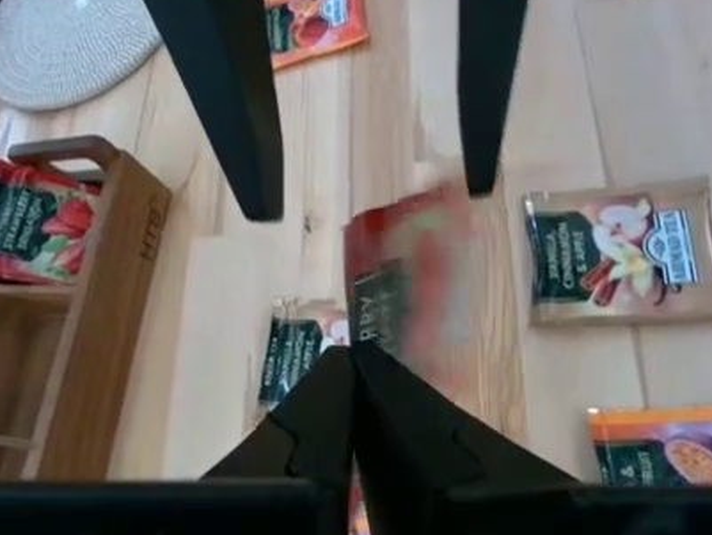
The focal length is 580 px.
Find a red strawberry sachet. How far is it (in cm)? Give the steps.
Pixel: (27, 215)
Edge pixels: (7, 277), (43, 171)
Apparent span = sqrt((43 - 7)^2 + (277 - 171)^2) = 112 px
Actual span: about 6.4 cm
Depth = focal length * actual span / apparent span = 580 * 6.4 / 112 = 33.1 cm
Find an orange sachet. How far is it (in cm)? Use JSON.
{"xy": [316, 11], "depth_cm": 37.1}
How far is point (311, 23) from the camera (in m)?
0.369
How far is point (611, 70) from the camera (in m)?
0.285
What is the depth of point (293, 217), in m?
0.320
